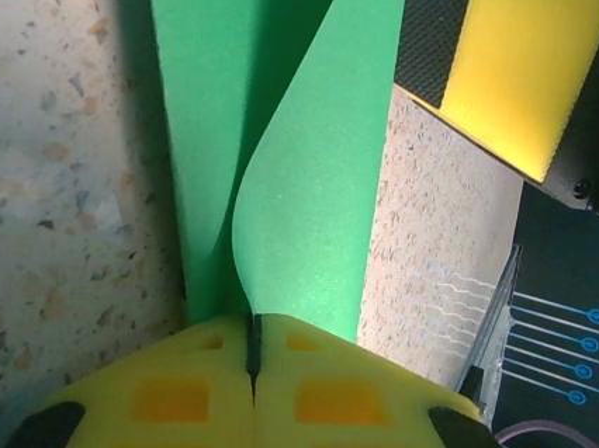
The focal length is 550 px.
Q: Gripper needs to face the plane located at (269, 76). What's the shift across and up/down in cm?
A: 0.2 cm to the right, then 4.4 cm up
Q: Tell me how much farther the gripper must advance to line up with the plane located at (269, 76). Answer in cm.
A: 1.1 cm
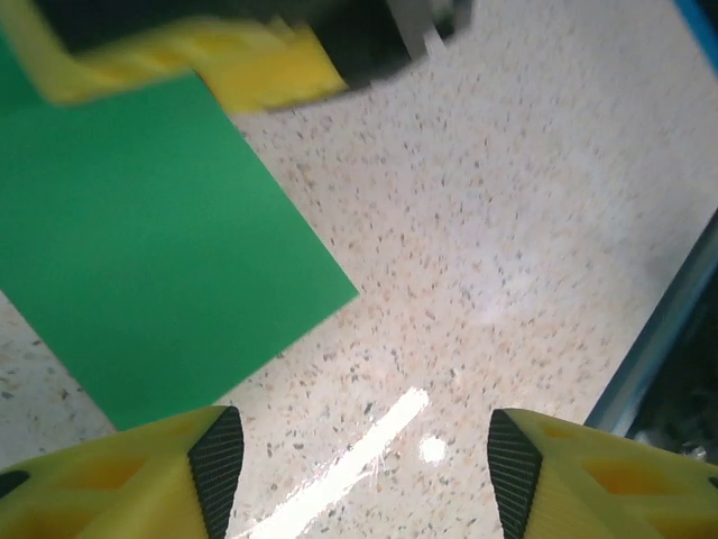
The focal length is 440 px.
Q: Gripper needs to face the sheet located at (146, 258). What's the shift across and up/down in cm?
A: 8.2 cm to the left, then 0.3 cm up
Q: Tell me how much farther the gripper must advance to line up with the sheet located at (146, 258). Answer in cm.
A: 7.7 cm
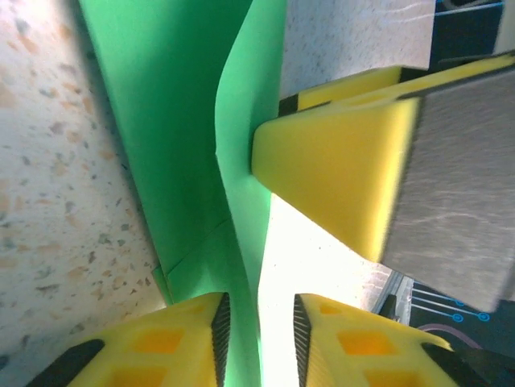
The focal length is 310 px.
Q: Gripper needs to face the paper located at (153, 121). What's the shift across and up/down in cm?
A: 2.8 cm to the left, then 5.3 cm up
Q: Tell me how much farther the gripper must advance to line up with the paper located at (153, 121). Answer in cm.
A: 1.1 cm
